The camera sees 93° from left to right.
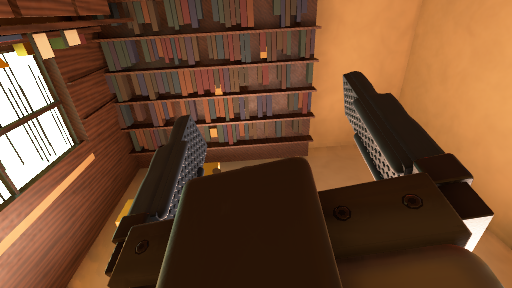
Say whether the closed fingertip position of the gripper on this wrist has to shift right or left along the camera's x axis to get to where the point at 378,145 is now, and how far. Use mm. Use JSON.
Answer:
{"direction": "right", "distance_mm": 41}

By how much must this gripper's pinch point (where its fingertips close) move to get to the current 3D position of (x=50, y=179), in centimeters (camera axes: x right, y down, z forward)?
(-188.5, 34.4, 207.5)

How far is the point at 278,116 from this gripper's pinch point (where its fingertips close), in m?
3.545

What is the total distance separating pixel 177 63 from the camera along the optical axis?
3143mm

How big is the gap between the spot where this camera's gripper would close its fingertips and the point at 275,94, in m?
3.525

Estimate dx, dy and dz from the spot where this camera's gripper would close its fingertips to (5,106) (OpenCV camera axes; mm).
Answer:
(-1997, -278, 1783)

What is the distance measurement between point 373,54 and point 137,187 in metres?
4.136

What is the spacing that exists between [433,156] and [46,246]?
2.932m

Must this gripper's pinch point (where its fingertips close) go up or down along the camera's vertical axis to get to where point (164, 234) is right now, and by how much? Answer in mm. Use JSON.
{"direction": "down", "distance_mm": 48}

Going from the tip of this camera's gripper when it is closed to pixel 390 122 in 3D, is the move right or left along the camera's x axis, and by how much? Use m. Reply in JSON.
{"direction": "right", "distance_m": 0.047}

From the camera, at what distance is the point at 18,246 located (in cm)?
188.5

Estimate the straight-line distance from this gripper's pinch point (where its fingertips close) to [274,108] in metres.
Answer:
3.594

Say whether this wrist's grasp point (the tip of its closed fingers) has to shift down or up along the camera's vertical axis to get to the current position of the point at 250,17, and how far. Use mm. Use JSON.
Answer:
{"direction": "up", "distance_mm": 1505}

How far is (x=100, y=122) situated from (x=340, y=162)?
3498mm

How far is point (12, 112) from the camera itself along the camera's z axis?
1.995 metres

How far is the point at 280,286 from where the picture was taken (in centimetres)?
3.6

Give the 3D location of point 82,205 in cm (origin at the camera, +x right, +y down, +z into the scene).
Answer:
(-186.5, 66.1, 262.6)

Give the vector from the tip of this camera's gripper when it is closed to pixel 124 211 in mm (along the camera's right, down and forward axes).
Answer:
(-1090, 575, 1854)

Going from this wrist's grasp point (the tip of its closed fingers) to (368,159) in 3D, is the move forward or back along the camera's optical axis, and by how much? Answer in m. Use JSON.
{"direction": "back", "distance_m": 0.038}

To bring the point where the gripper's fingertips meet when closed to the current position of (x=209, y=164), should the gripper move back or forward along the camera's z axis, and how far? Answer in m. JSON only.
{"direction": "forward", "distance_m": 2.411}
